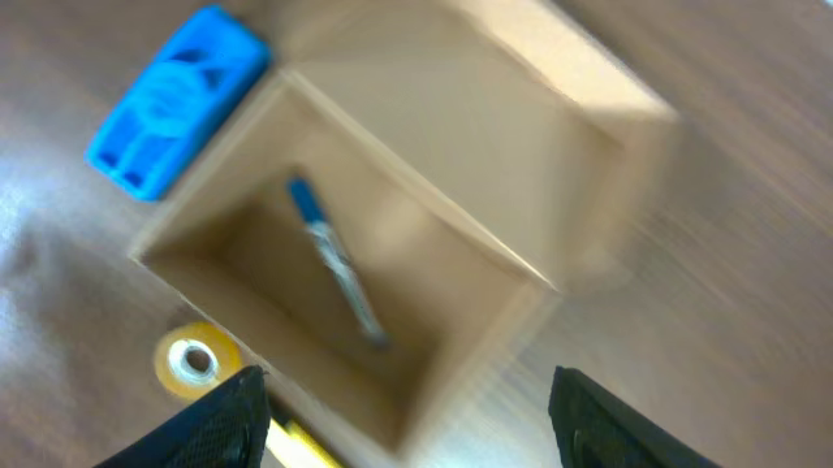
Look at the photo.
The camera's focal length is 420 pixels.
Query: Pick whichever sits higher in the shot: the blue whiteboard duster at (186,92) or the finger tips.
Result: the blue whiteboard duster at (186,92)
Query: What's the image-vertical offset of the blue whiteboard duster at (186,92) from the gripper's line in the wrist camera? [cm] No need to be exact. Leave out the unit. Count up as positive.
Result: +4
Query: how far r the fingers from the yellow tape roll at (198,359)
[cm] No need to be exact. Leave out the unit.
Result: 29
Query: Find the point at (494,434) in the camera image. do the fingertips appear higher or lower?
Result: higher
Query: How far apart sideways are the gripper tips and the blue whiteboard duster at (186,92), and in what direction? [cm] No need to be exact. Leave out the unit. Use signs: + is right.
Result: -17
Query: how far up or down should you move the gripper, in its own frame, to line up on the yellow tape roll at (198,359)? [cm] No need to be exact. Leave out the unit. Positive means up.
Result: -16
